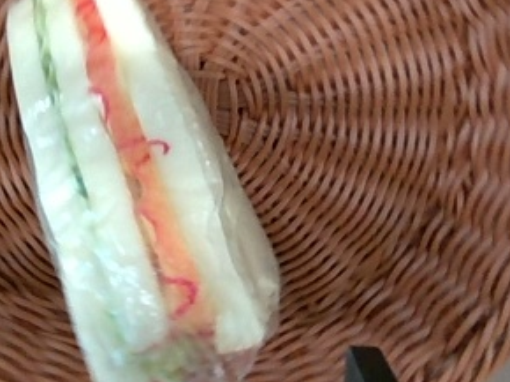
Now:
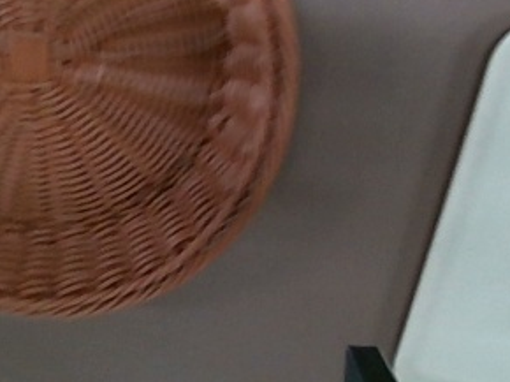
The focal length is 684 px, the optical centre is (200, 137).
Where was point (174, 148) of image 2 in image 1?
[393, 222]
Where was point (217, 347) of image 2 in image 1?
out of view
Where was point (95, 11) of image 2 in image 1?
[285, 34]
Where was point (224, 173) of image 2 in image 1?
[490, 253]
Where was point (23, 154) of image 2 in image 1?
hidden
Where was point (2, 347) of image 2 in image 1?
out of view
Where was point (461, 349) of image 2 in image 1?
out of view
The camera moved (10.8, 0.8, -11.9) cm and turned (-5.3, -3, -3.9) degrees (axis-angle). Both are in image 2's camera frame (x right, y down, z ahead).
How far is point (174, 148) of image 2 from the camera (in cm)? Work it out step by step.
Same point in image 1: (393, 222)
Lens distortion: small
With the camera's turn undone = (393, 222) rotated by (5.3, 3, 3.9) degrees = (426, 173)
Disparity in x = 426 - 174 = 252 px
Pixels from centre = 426 - 200 = 226 px
Depth = (focal length × move right - pixels from centre × move ahead) / disparity = (684 × 10.8 - 226 × (-11.9)) / 252 = (7387.2 - (-2689.4)) / 252 = 10076.6 / 252 = 40.0 cm
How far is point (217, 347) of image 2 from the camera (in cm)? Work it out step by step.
Same point in image 1: out of view, so can't triangulate
Depth ≈ 46.0 cm
